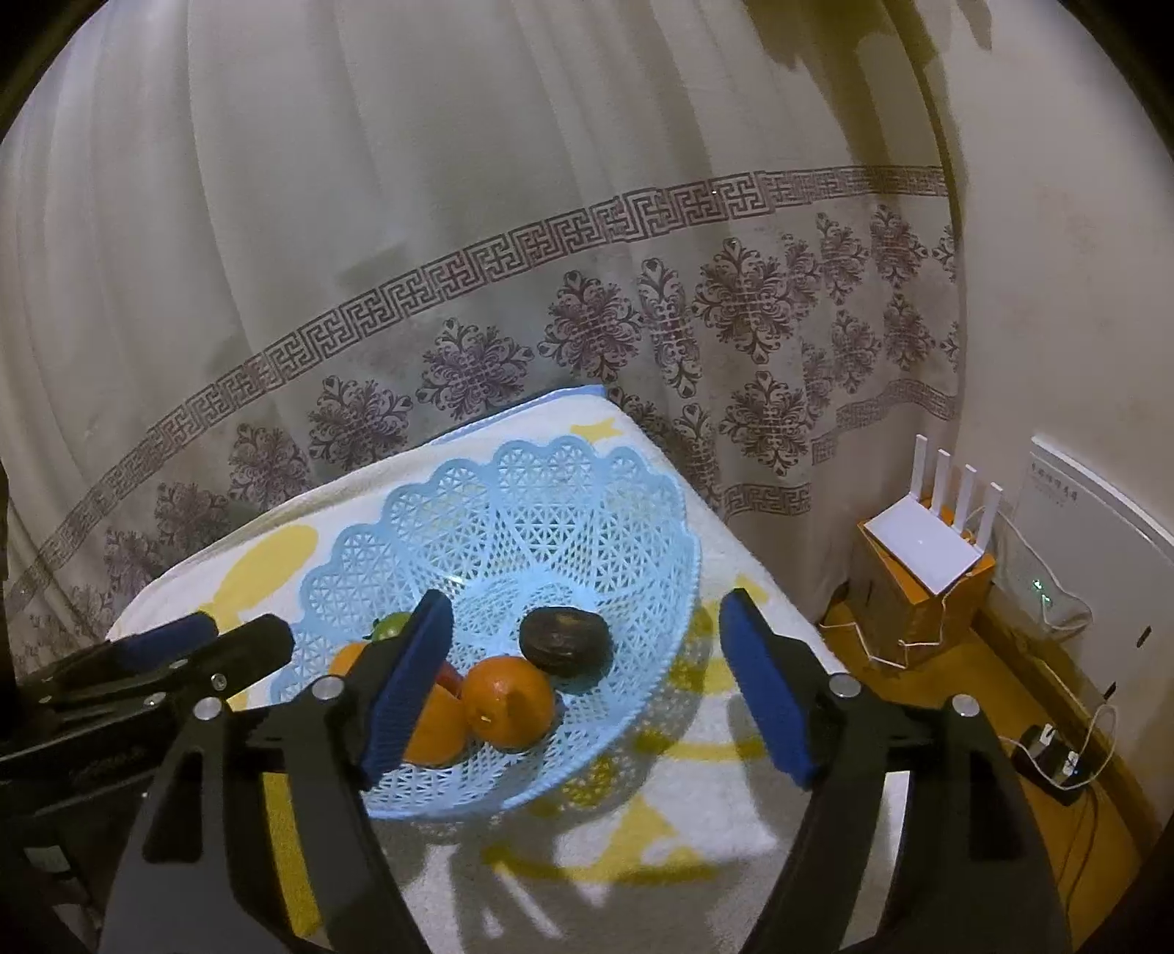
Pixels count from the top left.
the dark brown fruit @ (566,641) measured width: 3.8 cm
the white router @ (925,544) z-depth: 65.1 cm
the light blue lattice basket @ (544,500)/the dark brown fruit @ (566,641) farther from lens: the light blue lattice basket
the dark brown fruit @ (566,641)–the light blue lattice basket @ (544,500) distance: 10.7 cm
